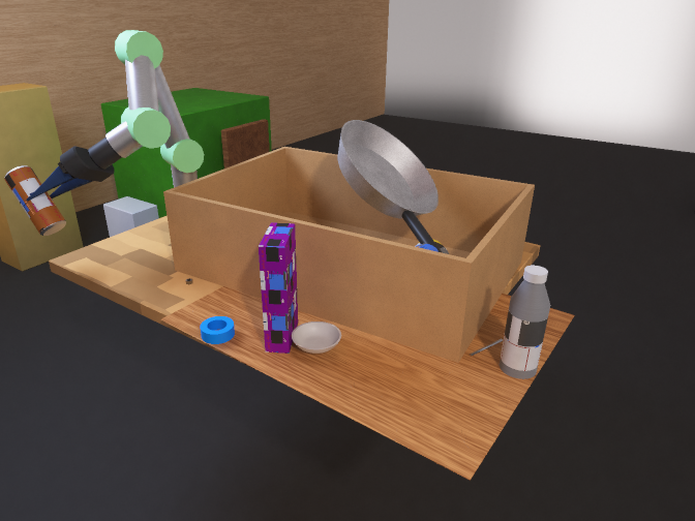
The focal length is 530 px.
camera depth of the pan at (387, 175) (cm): 108.9
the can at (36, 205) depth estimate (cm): 99.5
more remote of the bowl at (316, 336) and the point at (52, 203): point at (52, 203)
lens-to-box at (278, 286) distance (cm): 78.0
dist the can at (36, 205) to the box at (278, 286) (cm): 55.9
